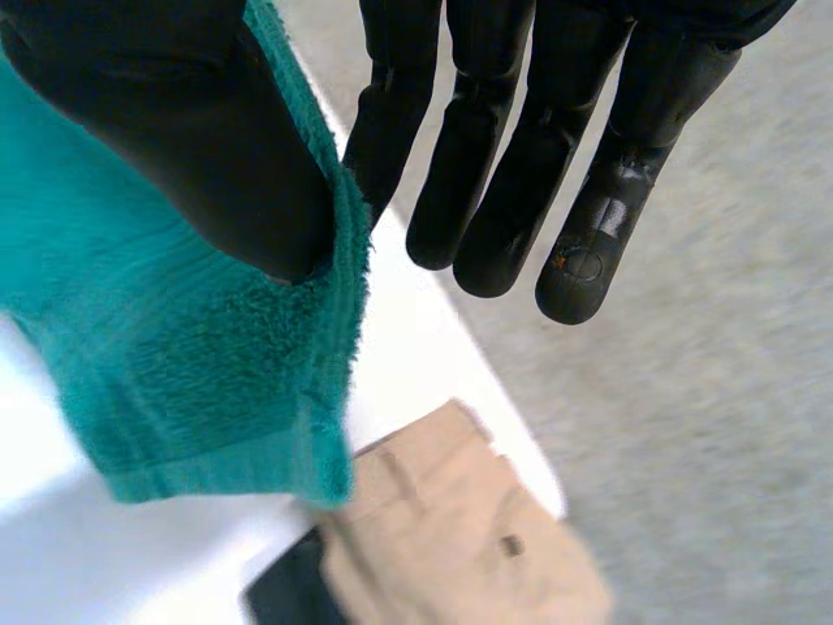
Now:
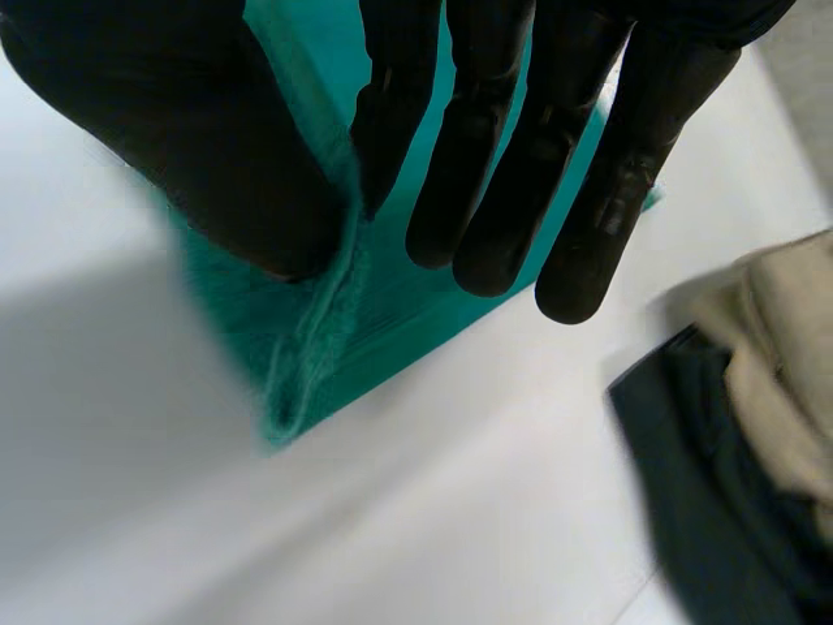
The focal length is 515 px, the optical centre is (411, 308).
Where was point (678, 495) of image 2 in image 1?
out of view
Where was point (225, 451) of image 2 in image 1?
out of view
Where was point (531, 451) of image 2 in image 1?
out of view
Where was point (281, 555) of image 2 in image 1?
out of view
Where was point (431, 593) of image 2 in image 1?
out of view
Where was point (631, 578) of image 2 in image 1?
out of view
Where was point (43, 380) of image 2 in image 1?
out of view
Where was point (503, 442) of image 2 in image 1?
out of view
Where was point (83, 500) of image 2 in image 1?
out of view
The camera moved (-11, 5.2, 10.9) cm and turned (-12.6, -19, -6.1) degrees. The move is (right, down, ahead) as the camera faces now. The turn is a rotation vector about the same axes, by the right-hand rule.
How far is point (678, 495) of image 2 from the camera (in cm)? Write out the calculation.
In image 1: out of view, so can't triangulate
Depth ≈ 28.5 cm
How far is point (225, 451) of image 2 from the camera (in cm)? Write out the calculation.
In image 1: out of view, so can't triangulate
Depth ≈ 18.1 cm
